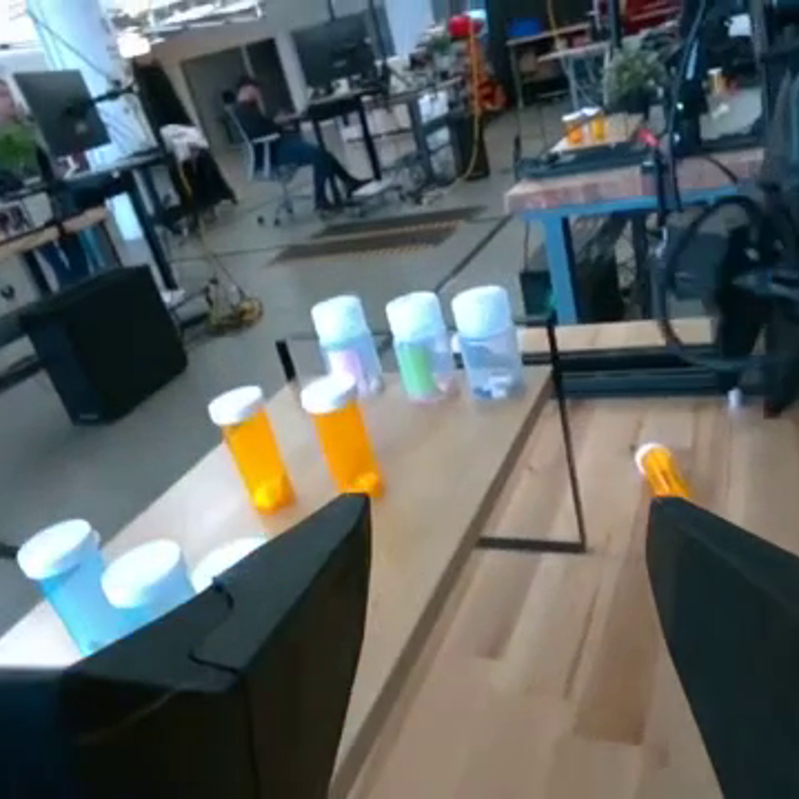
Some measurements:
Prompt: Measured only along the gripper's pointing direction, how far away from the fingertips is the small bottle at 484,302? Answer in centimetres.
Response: 31.4 cm ahead.

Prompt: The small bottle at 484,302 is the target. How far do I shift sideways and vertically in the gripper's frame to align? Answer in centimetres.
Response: The in-plane displacement from the gripper axis to the small bottle at 484,302 amounts to 0.5 cm right and 3.1 cm down.

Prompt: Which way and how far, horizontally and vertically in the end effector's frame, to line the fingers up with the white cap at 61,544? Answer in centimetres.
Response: In the tool frame, pointing the fingers straight at the white cap at 61,544 calls for a shift of 16.0 cm left and 8.6 cm down.

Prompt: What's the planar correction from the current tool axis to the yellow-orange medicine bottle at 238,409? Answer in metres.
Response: The alignment correction needed for the yellow-orange medicine bottle at 238,409 in the gripper's own frame is 0.118 m left and 0.066 m down.

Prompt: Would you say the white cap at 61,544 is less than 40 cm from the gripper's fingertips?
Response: Yes.

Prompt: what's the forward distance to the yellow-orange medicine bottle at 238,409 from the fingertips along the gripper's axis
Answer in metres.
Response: Around 0.232 m to go.

